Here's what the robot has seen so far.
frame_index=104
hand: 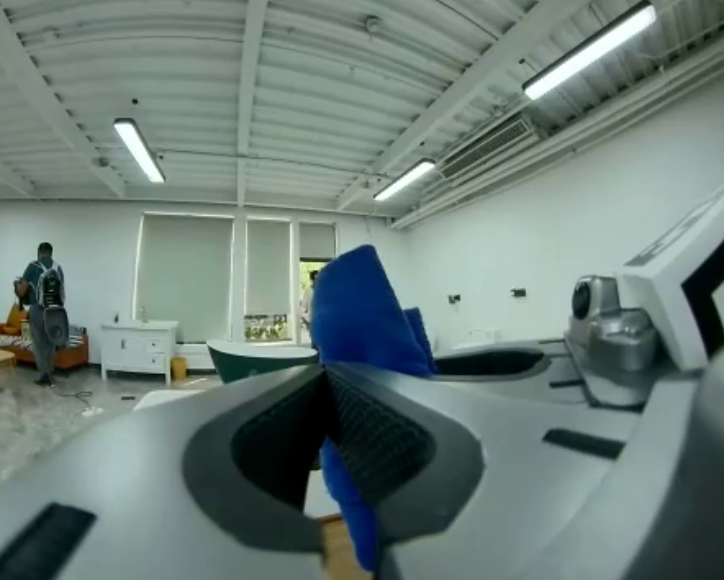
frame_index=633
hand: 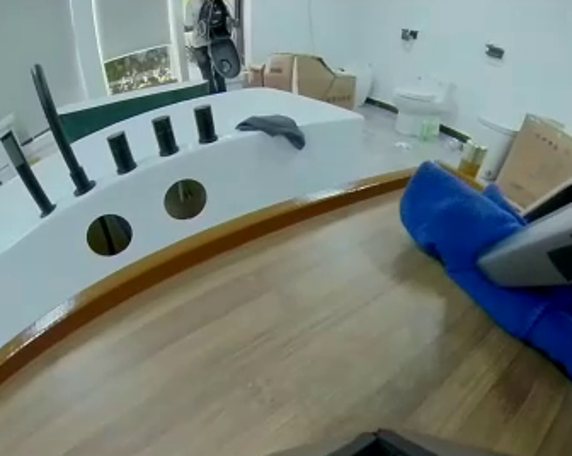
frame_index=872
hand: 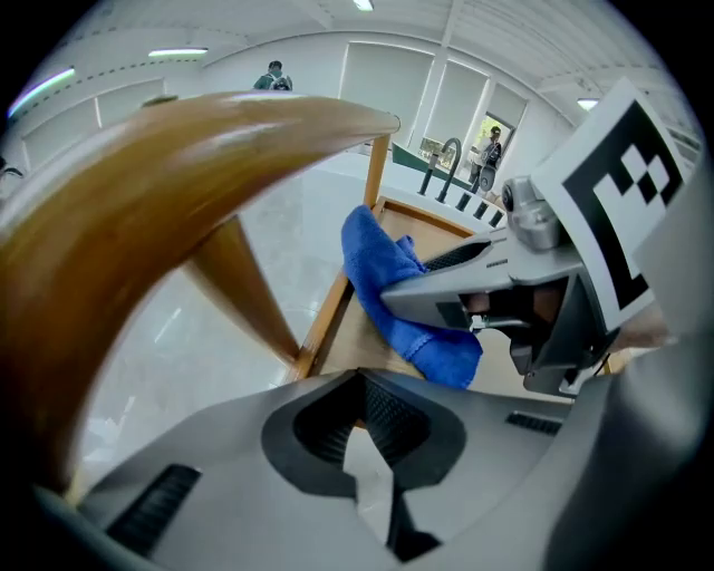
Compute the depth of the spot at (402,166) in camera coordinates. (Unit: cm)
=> around 106 cm
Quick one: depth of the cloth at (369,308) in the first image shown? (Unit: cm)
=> around 12 cm
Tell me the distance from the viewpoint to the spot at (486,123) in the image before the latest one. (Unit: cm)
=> around 163 cm
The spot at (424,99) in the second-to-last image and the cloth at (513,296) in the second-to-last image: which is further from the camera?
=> the spot at (424,99) in the second-to-last image
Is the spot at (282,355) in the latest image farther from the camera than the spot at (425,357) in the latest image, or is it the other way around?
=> the spot at (425,357) in the latest image
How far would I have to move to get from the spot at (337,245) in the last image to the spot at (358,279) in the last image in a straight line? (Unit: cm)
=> around 91 cm
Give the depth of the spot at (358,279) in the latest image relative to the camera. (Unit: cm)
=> around 13 cm
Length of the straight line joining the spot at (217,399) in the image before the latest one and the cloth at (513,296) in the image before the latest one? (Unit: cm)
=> around 17 cm
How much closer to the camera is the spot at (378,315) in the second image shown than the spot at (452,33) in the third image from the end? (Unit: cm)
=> 105 cm
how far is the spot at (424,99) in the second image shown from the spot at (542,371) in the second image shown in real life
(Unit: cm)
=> around 294 cm
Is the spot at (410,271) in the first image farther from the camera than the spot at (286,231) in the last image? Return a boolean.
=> true
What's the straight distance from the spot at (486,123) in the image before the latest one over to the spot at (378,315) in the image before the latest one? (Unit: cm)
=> around 226 cm
